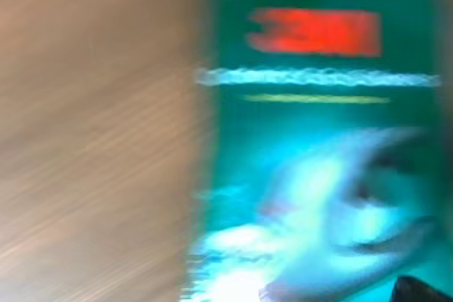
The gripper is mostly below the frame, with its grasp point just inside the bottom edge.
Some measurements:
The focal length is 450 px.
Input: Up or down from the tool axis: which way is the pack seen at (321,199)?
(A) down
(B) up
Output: (A) down
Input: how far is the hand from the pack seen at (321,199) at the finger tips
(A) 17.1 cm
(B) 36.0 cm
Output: (A) 17.1 cm
